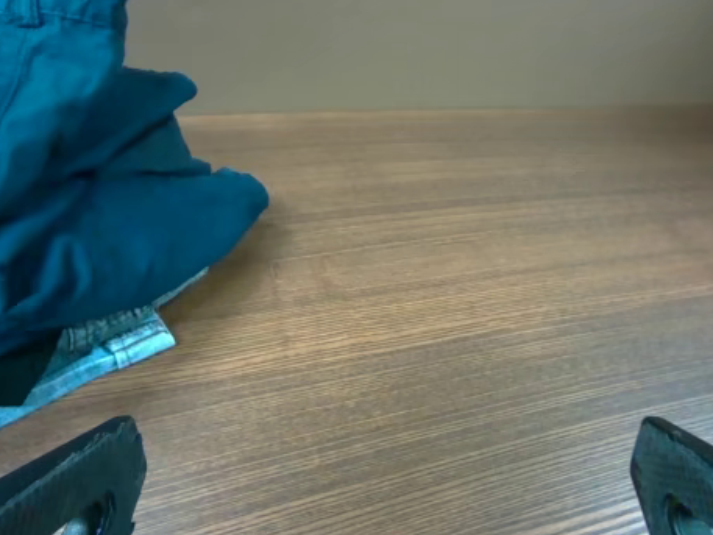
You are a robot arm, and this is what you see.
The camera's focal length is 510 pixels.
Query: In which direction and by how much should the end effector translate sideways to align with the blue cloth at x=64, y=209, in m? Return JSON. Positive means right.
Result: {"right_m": -0.166}
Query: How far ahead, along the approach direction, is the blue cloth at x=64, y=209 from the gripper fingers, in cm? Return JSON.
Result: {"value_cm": 17.0}
